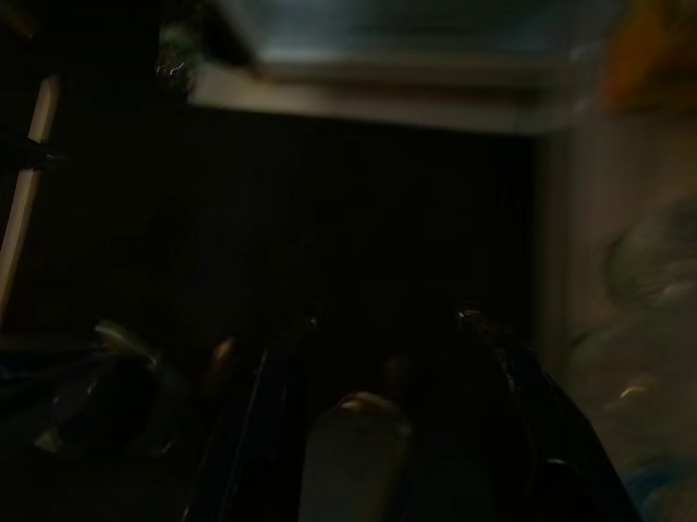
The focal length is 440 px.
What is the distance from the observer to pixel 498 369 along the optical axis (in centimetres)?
8.1

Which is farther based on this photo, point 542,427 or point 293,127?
point 293,127

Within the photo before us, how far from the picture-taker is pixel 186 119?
0.80m

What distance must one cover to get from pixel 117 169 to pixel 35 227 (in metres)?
0.19

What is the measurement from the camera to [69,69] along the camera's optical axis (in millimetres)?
868

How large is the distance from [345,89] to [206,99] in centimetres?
25.3

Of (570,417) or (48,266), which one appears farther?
(48,266)

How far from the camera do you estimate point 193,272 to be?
768 millimetres

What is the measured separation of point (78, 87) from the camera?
33.37 inches

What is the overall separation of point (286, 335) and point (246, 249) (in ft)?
2.27

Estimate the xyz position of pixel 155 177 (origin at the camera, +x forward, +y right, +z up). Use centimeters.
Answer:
(79.8, -35.3, 14.2)

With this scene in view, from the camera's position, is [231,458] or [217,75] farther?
[217,75]

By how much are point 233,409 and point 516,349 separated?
0.175 ft

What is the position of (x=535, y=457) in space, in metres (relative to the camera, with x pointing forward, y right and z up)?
(0.067, 0.028, -0.030)

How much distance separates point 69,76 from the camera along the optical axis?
86.0cm

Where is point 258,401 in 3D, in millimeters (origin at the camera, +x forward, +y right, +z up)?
(73, -15, -24)

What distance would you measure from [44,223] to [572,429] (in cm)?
95.7

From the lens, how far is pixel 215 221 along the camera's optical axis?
77.3 centimetres

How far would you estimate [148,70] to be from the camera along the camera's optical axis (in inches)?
32.88

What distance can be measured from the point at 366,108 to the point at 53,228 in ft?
1.99

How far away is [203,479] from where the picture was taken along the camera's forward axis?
0.06m
